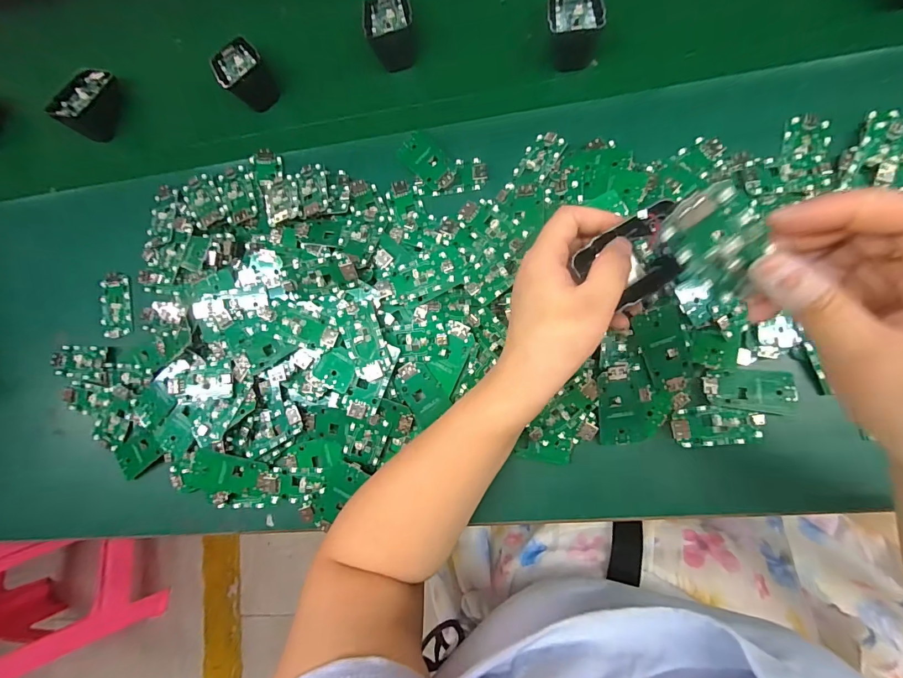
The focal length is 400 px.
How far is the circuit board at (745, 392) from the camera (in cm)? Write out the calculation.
Edge pixels: (703, 387), (798, 395)
Physical size ≈ 7.1 cm
Apparent size = √((798 − 703)² + (395 − 387)²) = 95 px
Depth = focal length × physical size / apparent size = 400 × 7.1 / 95 = 29.9 cm
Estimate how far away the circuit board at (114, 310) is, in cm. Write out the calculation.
Edge pixels: (114, 273), (117, 339)
Physical size ≈ 6.4 cm
Apparent size = √((117 − 114)² + (339 − 273)²) = 66 px
Depth = focal length × physical size / apparent size = 400 × 6.4 / 66 = 38.8 cm
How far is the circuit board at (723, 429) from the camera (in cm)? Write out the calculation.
Edge pixels: (670, 429), (766, 422)
Physical size ≈ 7.3 cm
Apparent size = √((766 − 670)² + (429 − 422)²) = 96 px
Depth = focal length × physical size / apparent size = 400 × 7.3 / 96 = 30.4 cm
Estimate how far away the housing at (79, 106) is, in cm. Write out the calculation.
Edge pixels: (51, 101), (115, 136)
Physical size ≈ 7.7 cm
Apparent size = √((115 − 51)² + (136 − 101)²) = 73 px
Depth = focal length × physical size / apparent size = 400 × 7.7 / 73 = 42.2 cm
